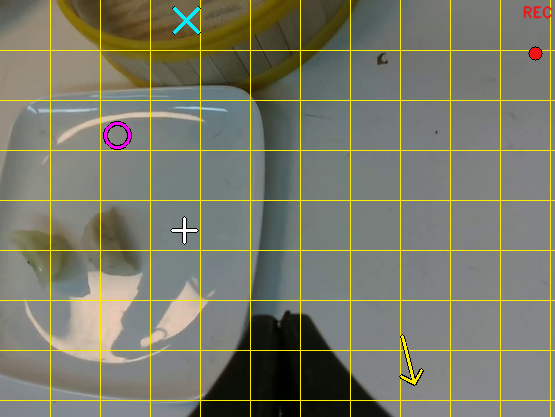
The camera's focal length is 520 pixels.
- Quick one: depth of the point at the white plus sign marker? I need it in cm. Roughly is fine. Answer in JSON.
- {"estimate_cm": 40}
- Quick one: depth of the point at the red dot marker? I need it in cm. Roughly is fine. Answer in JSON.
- {"estimate_cm": 36}
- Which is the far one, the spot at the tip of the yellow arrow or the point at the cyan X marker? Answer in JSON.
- {"estimate": "point at the cyan X marker"}
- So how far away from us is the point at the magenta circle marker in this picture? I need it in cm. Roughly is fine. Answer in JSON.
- {"estimate_cm": 44}
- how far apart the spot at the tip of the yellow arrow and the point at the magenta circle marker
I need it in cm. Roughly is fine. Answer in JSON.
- {"estimate_cm": 30}
